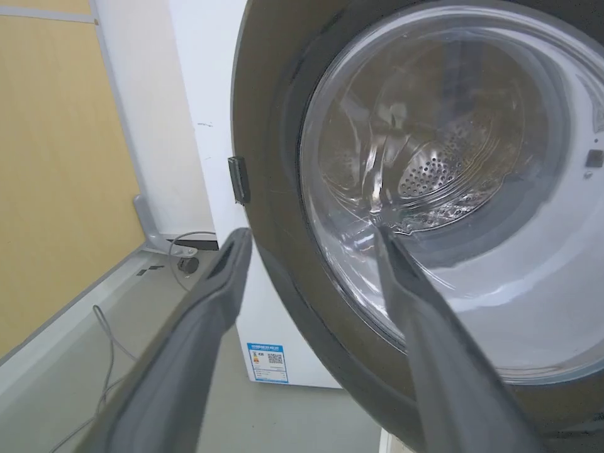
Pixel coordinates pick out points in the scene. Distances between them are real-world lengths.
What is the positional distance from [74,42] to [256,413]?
100.2 cm

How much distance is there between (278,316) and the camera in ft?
1.73

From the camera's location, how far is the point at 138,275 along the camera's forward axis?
1.08 metres

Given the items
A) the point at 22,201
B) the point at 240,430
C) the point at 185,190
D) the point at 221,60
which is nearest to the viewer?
the point at 221,60

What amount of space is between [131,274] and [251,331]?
0.71m

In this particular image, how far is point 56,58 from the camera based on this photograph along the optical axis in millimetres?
749

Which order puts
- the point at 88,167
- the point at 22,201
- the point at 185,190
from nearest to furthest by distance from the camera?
the point at 22,201, the point at 88,167, the point at 185,190

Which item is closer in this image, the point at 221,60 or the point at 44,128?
the point at 221,60

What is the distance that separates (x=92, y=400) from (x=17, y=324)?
26.4cm

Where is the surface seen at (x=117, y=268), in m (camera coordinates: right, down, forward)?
(-0.584, 0.133, 0.994)

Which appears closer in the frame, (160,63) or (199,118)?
(199,118)

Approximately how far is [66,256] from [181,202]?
369 mm

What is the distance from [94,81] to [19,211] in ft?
1.33

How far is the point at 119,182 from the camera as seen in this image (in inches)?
38.26

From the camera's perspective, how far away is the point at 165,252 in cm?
110.5

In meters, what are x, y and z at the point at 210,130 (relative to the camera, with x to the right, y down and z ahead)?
(-0.118, -0.123, 0.395)

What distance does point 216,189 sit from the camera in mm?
433

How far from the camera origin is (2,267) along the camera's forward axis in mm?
684

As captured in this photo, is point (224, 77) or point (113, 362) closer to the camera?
point (224, 77)

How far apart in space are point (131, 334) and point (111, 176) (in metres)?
0.47

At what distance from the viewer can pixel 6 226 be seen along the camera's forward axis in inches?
27.02

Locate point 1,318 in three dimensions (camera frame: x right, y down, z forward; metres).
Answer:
(-0.669, 0.204, 0.686)

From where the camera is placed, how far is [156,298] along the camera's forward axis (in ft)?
3.14
